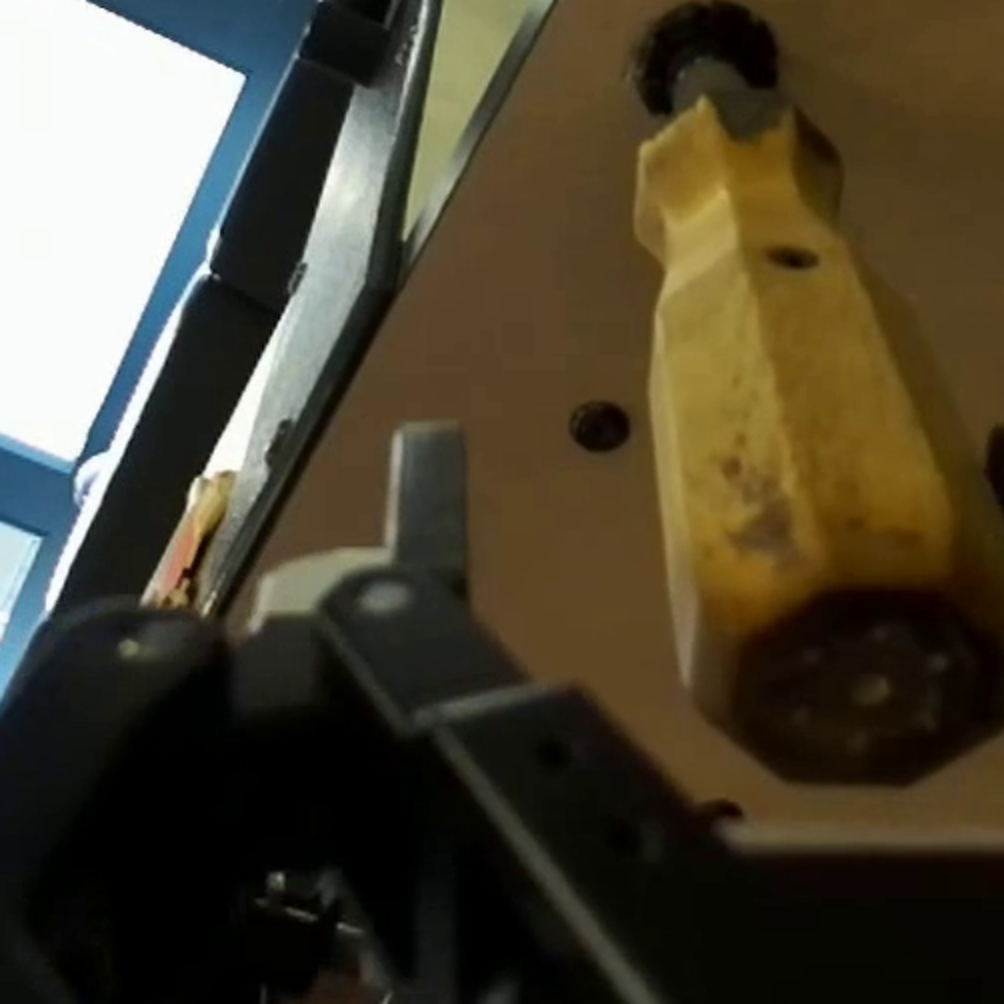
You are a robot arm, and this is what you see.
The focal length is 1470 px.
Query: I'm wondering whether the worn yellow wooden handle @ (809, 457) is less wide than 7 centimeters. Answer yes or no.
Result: Yes.
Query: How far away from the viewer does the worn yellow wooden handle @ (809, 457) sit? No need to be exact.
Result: 6 inches.
